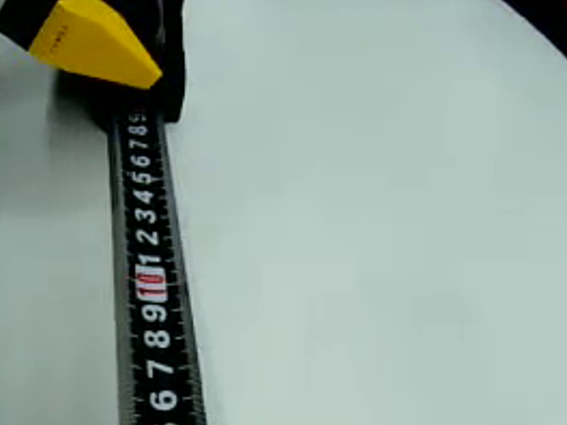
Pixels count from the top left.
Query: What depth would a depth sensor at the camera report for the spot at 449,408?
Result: Looks like 14.1 centimeters.
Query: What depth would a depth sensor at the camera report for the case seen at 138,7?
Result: Looks like 18.0 centimeters.
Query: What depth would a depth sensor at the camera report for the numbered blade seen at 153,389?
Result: Looks like 11.1 centimeters.
